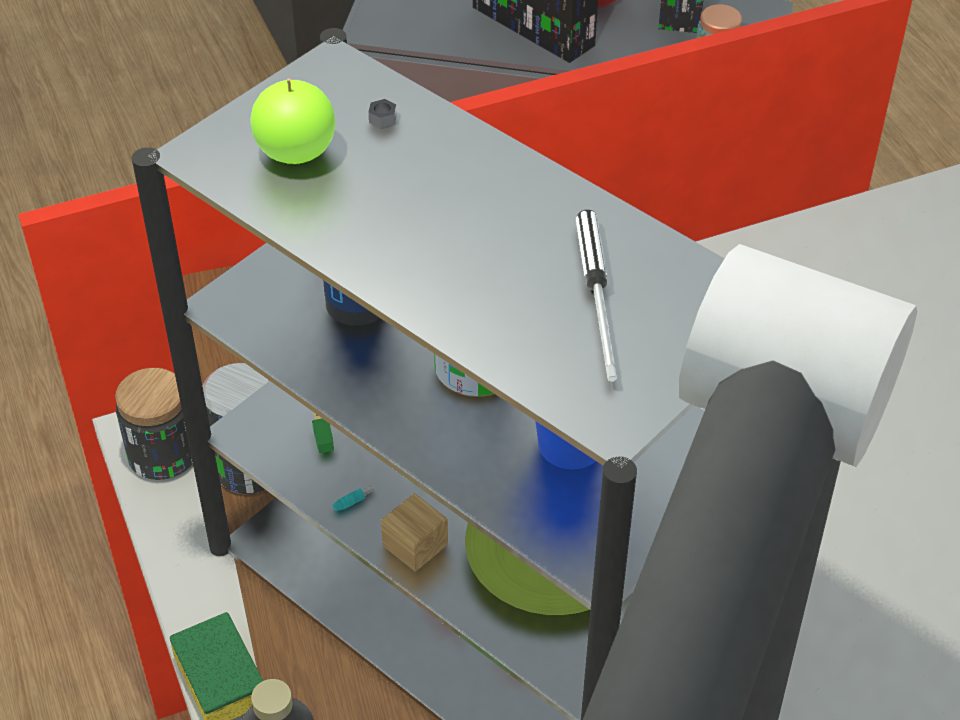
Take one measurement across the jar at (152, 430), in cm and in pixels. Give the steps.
Physical size ≈ 10.8 cm
Opposite edges: (140, 370), (162, 479)
Size in the image = √((162 − 140)² + (479 − 370)²) = 111 px
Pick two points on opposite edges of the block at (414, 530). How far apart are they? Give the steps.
Physical size ≈ 4.9 cm
Opposite edges: (395, 508), (434, 554)
Size in the image = √((434 − 395)² + (554 − 508)²) = 60 px
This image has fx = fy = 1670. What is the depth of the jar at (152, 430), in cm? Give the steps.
Depth = focal length × physical size / size in the image = 1670 × 10.8 / 111 = 162.5 cm
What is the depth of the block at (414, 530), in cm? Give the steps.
Depth = focal length × physical size / size in the image = 1670 × 4.9 / 60 = 136.4 cm
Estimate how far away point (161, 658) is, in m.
2.308
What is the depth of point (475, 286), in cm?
111.6
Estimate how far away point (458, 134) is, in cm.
122.2
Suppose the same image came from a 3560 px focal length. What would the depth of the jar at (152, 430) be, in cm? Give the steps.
Depth = focal length × physical size / size in the image = 3560 × 10.8 / 111 = 346.4 cm
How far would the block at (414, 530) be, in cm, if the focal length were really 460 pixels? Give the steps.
Depth = focal length × physical size / size in the image = 460 × 4.9 / 60 = 37.6 cm
